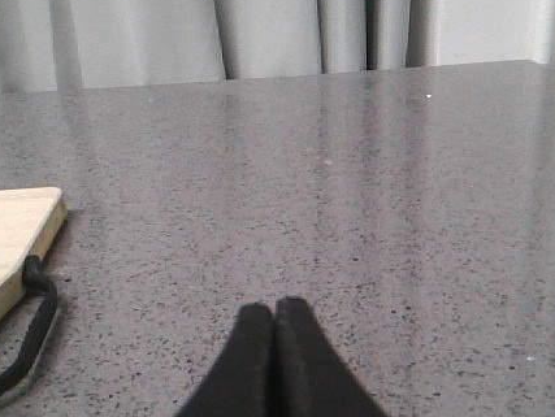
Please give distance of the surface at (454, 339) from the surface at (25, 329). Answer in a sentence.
I'd say 19.0cm.
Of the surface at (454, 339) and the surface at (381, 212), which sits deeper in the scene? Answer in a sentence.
That would be the surface at (381, 212).
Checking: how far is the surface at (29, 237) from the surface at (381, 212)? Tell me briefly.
About 19.9cm, straight-line.
